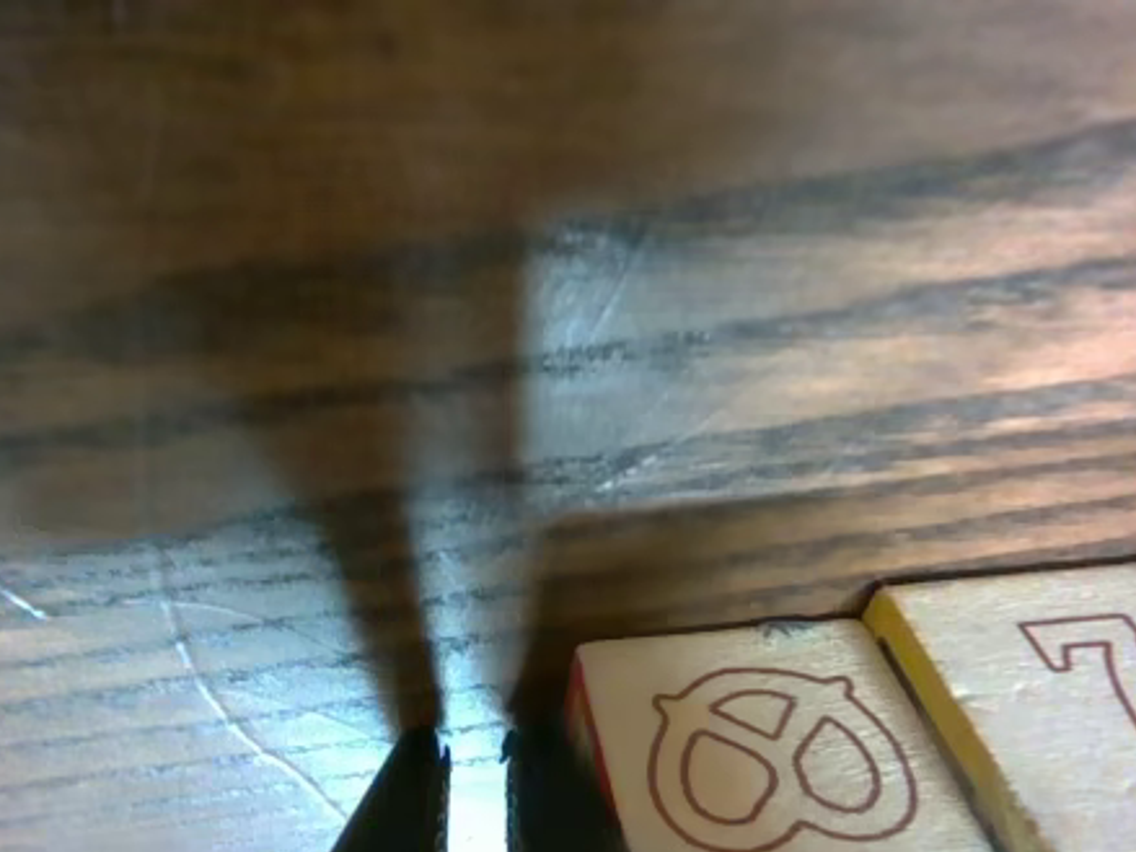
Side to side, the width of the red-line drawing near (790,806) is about 2.3 cm.
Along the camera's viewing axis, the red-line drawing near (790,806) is 7.1 cm out.
